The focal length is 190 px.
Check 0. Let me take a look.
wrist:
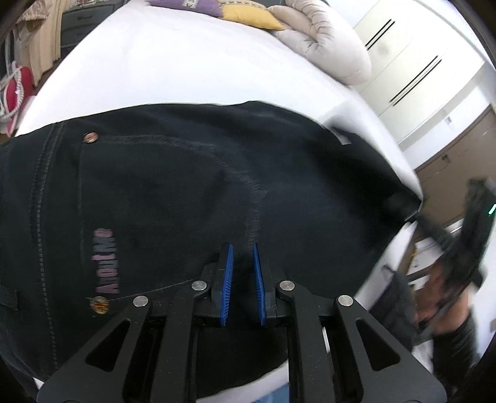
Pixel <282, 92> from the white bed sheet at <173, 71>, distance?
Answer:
approximately 0.245 metres
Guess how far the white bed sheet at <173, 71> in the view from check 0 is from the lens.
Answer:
approximately 0.239 metres
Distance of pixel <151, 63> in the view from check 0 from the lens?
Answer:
approximately 0.226 metres
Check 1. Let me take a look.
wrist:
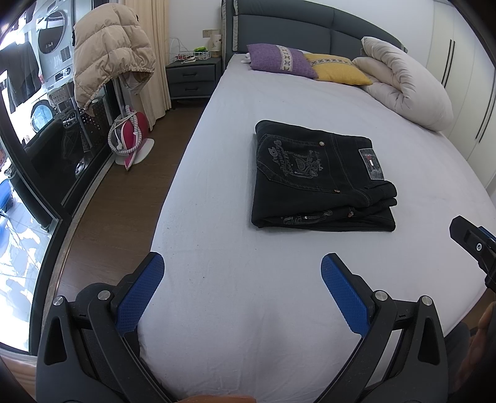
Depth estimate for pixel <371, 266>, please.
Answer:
approximately 0.262 metres
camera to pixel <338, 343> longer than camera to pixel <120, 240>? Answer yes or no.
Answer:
no
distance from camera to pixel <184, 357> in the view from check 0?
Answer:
approximately 0.041 metres
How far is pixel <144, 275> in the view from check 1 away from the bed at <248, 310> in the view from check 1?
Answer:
approximately 0.181 metres
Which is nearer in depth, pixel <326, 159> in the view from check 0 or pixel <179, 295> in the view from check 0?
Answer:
pixel <179, 295> in the view from check 0
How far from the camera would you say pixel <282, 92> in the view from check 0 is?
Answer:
approximately 0.376 metres
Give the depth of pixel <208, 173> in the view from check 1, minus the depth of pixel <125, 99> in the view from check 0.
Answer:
0.207 metres
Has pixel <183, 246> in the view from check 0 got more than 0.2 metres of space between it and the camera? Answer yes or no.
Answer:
no
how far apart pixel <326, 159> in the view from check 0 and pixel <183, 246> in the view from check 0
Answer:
approximately 0.197 metres
